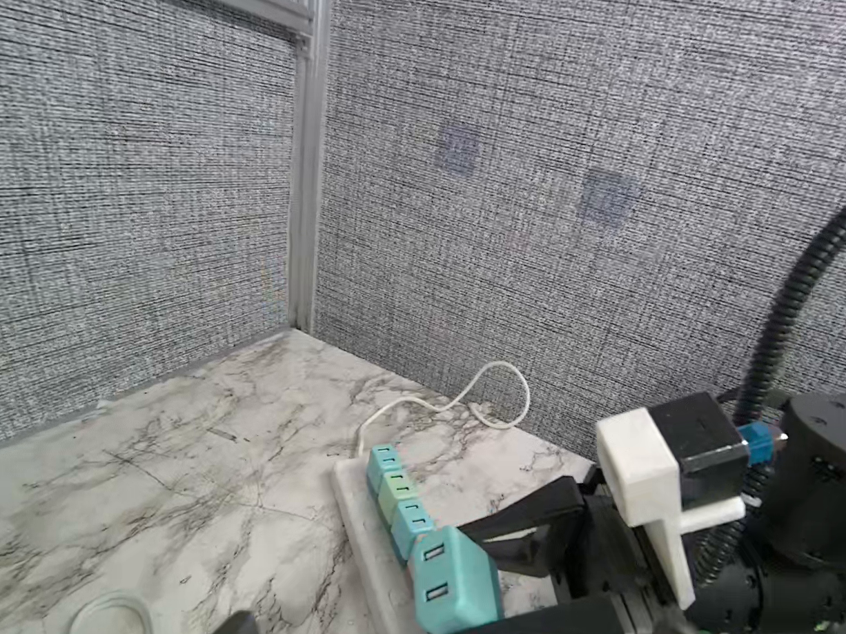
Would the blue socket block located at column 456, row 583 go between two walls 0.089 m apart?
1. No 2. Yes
2
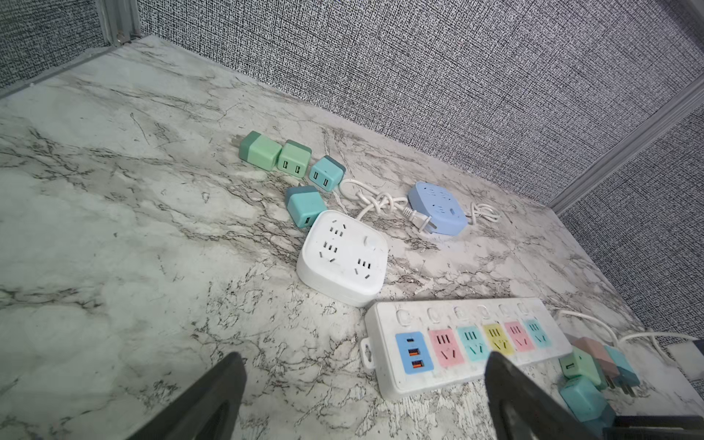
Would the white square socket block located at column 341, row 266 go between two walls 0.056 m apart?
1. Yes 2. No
2
